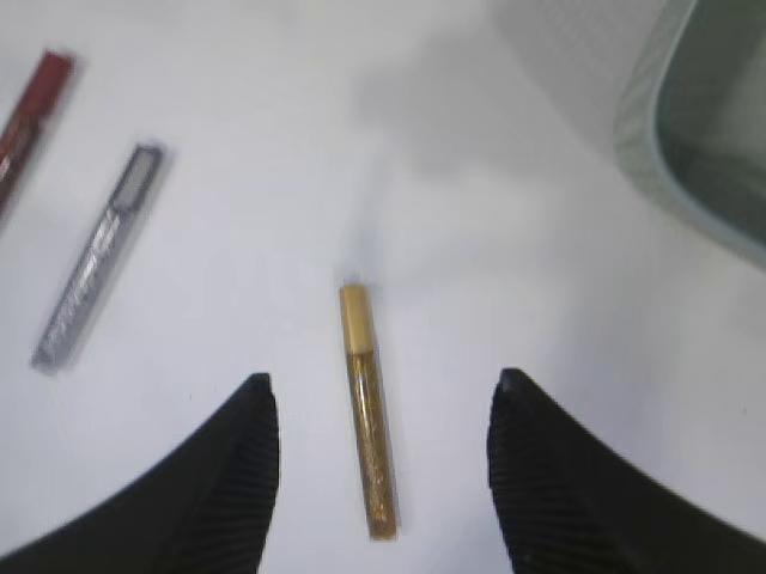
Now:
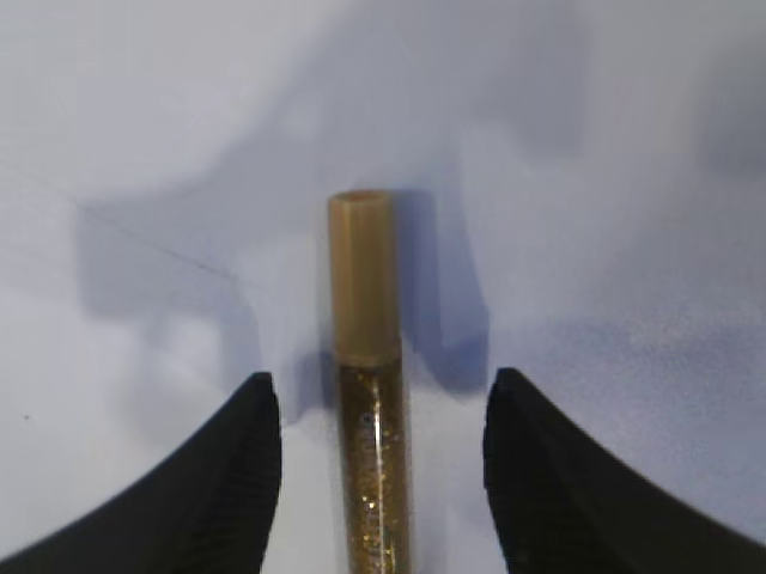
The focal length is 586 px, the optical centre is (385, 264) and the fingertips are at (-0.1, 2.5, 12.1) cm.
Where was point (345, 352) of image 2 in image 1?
[350, 348]
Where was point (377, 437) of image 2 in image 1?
[361, 386]
